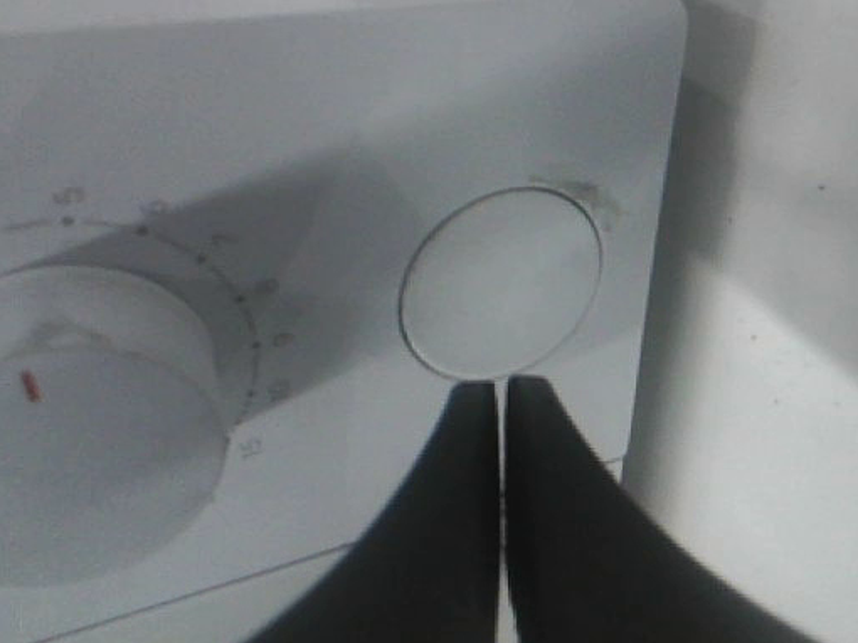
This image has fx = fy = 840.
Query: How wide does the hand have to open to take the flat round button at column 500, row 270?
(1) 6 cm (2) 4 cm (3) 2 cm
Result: 2
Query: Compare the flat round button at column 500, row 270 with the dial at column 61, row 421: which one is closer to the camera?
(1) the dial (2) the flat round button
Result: 1
